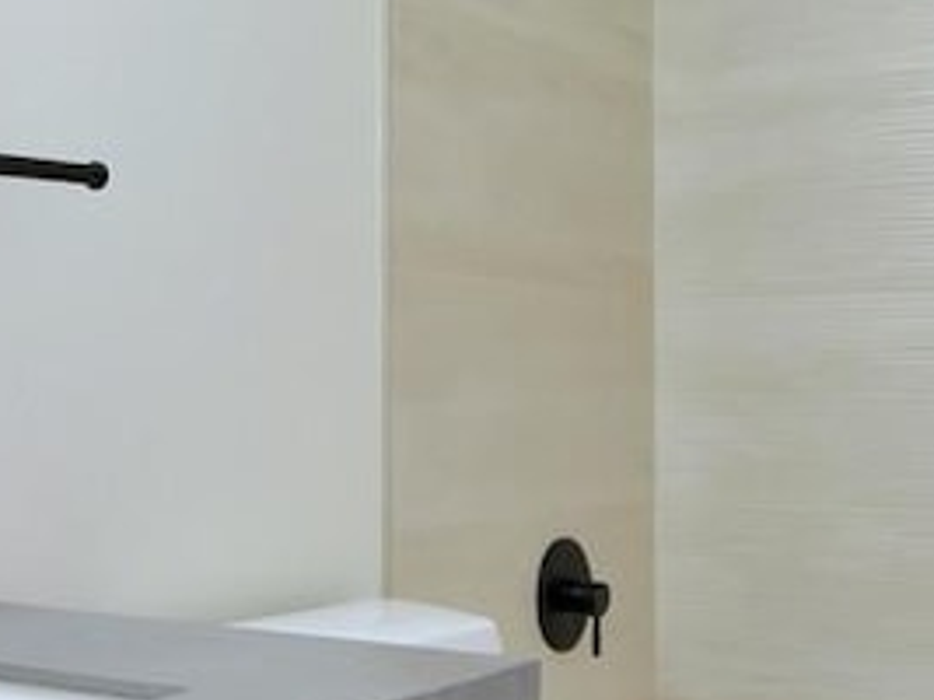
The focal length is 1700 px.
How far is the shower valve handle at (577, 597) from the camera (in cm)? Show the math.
Edge pixels: (568, 536), (568, 656)
Physical size ~ 16.9 cm
Apparent size = 656 - 536 = 120 px
Distance = focal length * physical size / apparent size = 1700 * 16.9 / 120 = 239.4 cm
